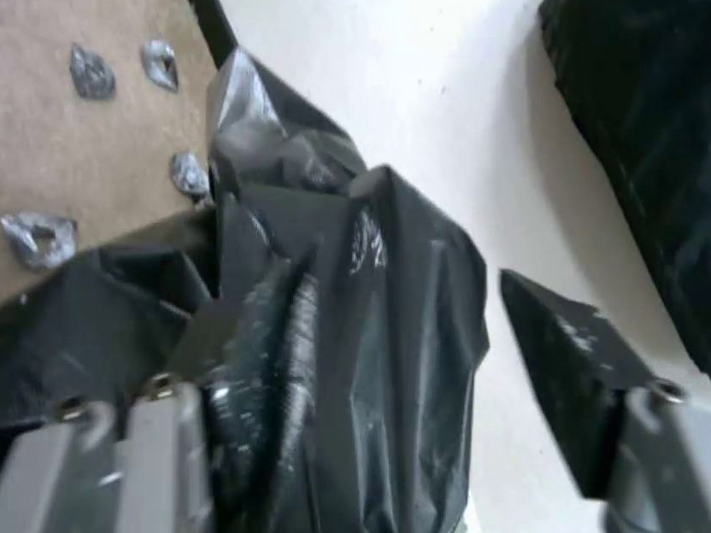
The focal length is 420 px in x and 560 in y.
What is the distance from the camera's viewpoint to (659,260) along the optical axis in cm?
32.5

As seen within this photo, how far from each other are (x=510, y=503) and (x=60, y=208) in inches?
22.94

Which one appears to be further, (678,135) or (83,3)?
(83,3)

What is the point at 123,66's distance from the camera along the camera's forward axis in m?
0.575

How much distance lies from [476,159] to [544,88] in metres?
0.088

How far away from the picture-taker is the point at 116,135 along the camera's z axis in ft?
1.749

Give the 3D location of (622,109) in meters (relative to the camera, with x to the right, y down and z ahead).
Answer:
(0.215, -0.095, 0.326)

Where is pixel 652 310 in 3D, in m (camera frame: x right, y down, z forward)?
(0.282, 0.031, 0.382)

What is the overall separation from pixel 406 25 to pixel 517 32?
0.428ft

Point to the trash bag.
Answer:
[357,322]

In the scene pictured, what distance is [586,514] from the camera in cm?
45.3

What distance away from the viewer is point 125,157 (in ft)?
1.737

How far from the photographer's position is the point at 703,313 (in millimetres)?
316

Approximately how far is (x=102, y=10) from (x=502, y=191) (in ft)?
1.873

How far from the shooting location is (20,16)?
1.657 feet

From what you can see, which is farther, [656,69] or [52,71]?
[52,71]

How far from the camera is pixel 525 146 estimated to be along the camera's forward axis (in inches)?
16.82
